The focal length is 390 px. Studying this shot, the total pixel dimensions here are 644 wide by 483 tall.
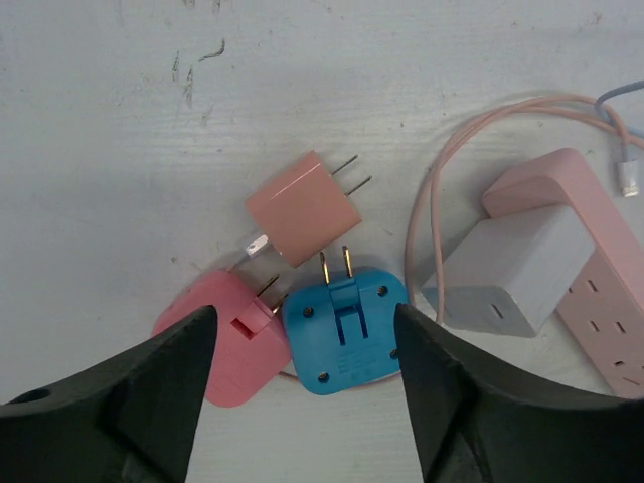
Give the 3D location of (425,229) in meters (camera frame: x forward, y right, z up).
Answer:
(0.218, 0.054, 0.008)

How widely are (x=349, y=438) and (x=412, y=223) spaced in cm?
13.7

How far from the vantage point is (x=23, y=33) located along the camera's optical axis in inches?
7.47

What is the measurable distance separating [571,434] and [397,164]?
17.5 cm

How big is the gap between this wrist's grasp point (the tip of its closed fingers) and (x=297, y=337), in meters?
0.067

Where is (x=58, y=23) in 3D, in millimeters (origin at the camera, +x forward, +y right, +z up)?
(190, -132, 108)

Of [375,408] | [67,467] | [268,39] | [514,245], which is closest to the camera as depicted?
[67,467]

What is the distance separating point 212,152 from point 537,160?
16.4 centimetres

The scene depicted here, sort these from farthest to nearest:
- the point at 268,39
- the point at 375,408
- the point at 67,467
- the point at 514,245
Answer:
the point at 375,408
the point at 268,39
the point at 514,245
the point at 67,467

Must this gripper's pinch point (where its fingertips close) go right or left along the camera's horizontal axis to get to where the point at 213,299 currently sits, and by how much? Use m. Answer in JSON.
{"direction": "left", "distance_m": 0.049}

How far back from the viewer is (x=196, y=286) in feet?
0.640

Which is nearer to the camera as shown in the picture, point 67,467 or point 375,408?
point 67,467

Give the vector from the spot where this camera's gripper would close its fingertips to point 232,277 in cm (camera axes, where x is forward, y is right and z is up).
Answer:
(5.7, -4.2, 0.7)

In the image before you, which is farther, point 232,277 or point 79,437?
point 232,277

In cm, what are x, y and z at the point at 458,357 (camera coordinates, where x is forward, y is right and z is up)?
(9.1, 3.0, -2.6)

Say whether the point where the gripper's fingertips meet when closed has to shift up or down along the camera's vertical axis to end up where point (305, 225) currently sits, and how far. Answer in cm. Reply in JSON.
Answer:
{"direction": "up", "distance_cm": 3.3}

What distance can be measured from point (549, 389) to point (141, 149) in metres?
0.206

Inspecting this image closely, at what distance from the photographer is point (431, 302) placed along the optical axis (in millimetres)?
216

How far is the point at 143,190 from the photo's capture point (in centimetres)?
20.7

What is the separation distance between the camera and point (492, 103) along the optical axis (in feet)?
0.679

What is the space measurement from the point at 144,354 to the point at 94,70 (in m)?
0.168

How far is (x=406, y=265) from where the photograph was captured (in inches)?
8.70

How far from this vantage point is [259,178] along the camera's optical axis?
20.8 centimetres

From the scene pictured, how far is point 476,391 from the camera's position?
75mm

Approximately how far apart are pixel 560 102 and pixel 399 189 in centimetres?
9.8

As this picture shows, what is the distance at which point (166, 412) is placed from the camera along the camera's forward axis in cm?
10.2

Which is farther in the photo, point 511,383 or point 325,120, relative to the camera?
point 325,120
